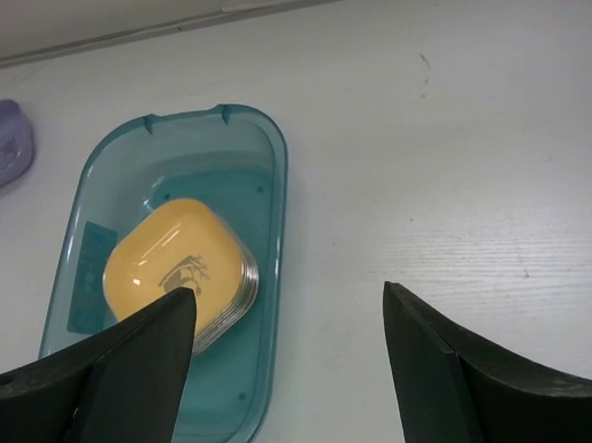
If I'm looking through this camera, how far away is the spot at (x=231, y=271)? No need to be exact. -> I'd estimate 444 millimetres.
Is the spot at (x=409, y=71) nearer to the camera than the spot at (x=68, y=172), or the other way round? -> The spot at (x=409, y=71) is closer.
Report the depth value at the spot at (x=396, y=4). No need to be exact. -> About 588 millimetres.
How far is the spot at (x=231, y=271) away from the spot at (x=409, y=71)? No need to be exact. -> Best guess: 317 millimetres.
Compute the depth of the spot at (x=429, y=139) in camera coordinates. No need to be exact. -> Estimated at 502 millimetres.
